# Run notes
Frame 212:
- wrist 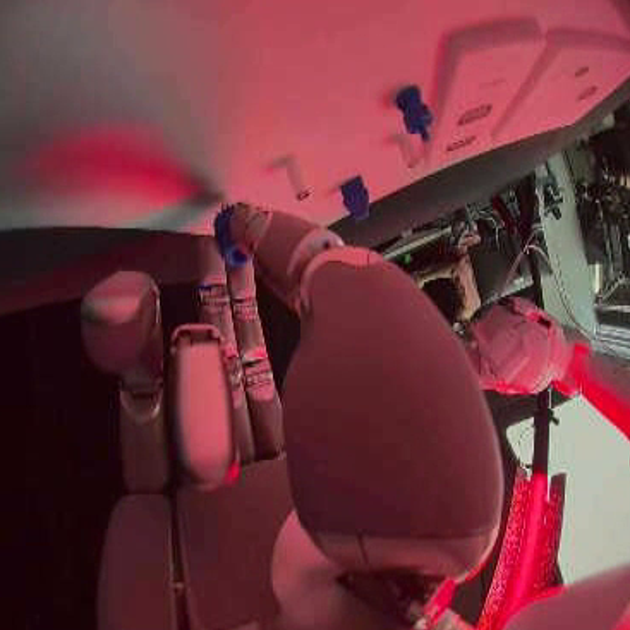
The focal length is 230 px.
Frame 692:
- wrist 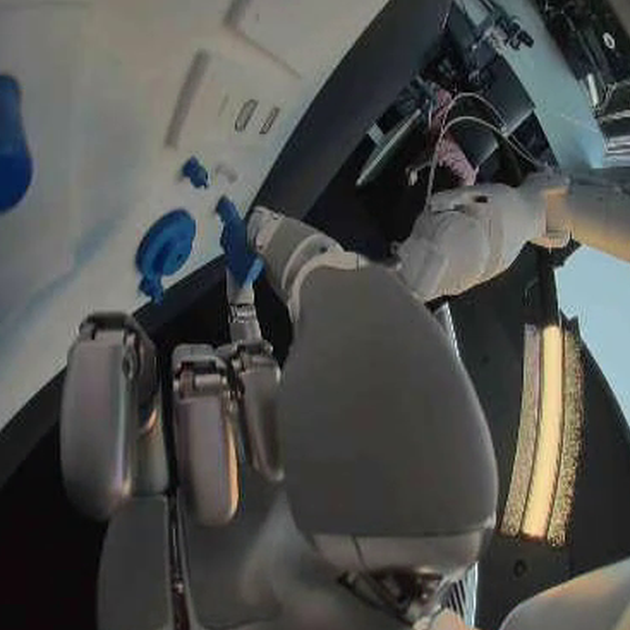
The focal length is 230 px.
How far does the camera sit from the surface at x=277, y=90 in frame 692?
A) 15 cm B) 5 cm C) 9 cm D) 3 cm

A)

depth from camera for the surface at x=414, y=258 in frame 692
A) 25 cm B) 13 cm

A)

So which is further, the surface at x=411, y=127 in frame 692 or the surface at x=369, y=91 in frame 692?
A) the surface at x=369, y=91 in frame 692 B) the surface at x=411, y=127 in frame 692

B)

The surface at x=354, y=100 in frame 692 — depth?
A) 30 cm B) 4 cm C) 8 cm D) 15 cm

A)

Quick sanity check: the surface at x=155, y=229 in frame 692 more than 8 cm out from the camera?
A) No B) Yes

B)

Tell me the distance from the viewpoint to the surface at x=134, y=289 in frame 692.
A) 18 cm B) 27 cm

A)

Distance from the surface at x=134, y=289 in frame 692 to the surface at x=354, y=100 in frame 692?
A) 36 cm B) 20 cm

A)

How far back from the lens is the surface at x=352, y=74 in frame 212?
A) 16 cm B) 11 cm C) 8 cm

C)

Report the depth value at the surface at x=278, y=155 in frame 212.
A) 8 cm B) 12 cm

B)

